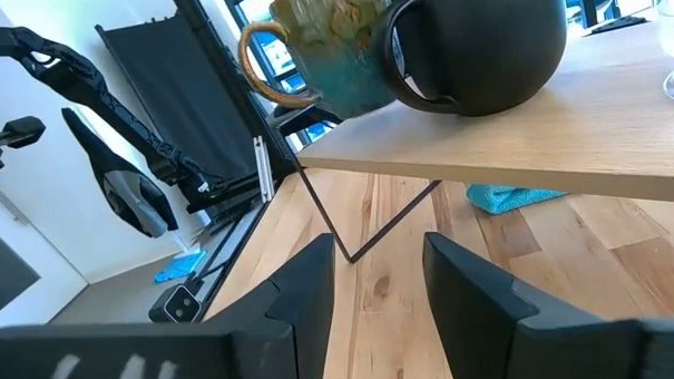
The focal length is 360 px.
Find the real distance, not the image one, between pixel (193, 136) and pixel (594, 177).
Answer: 319.8 centimeters
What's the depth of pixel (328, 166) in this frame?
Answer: 32.1 centimeters
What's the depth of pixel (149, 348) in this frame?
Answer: 3.5 centimeters
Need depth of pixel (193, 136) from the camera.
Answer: 303.5 centimeters
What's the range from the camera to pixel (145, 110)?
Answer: 299.9 centimeters
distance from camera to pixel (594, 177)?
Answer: 14.7 centimeters
